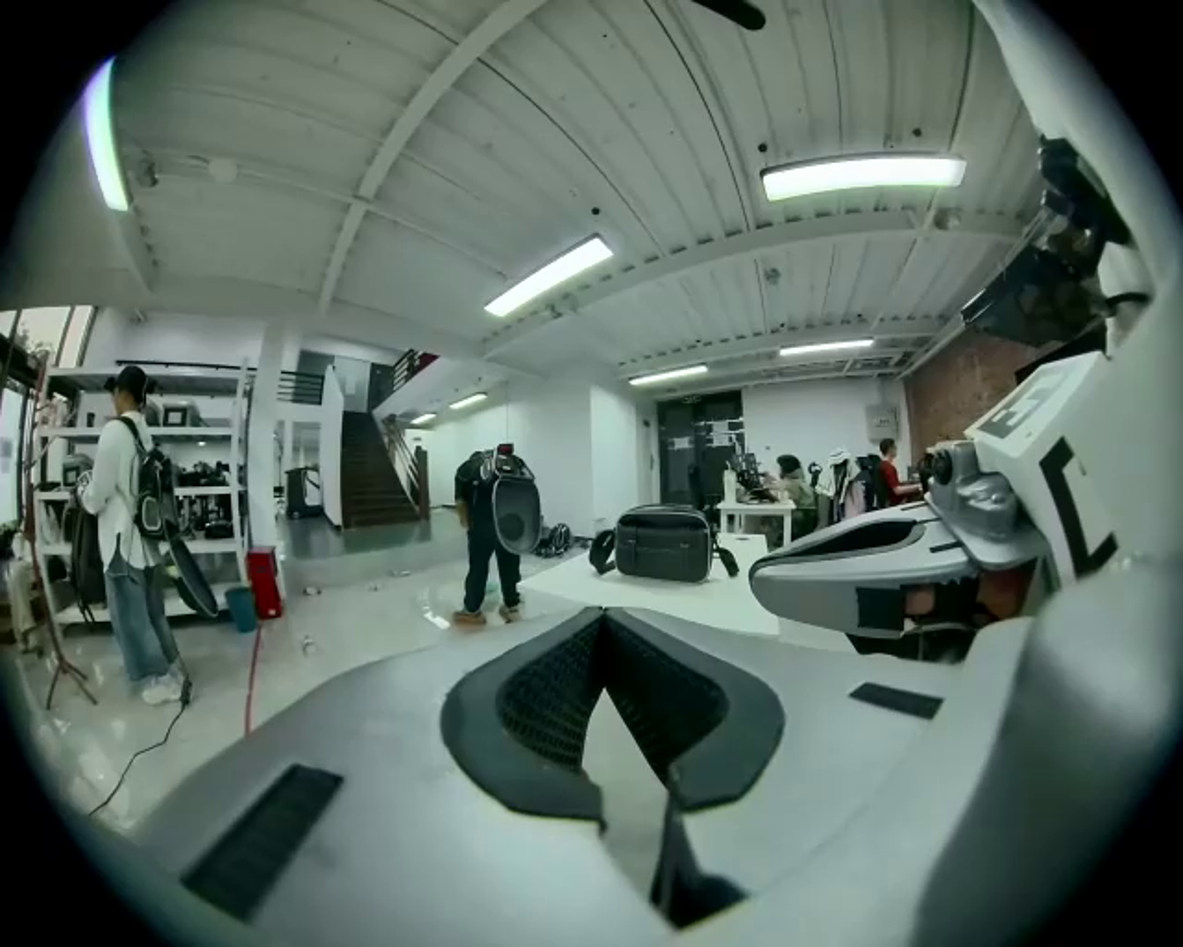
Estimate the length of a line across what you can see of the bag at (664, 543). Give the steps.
Physical span ~ 33.3 cm
Edges: (592, 543), (718, 543)
Span in the image = 718 - 592 = 126 px
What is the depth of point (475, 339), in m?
3.231
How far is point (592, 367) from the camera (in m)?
3.935
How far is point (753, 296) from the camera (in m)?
2.346
